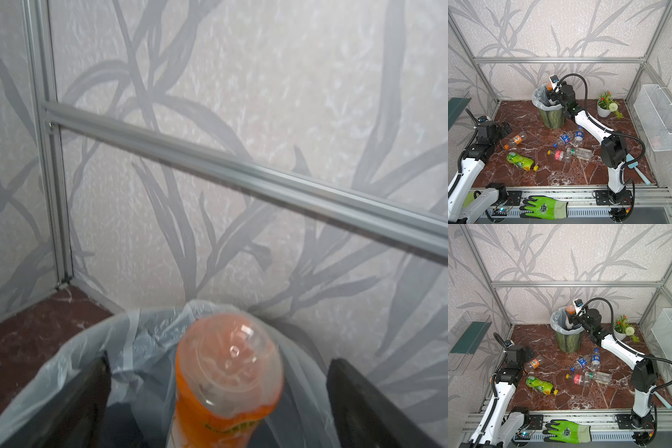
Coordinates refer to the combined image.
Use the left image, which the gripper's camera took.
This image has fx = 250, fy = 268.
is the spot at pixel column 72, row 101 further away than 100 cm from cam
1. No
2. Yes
1
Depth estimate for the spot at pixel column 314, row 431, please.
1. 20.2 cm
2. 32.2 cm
1
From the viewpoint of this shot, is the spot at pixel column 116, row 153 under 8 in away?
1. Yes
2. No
2
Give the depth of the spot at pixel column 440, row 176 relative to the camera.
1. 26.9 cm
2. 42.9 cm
1
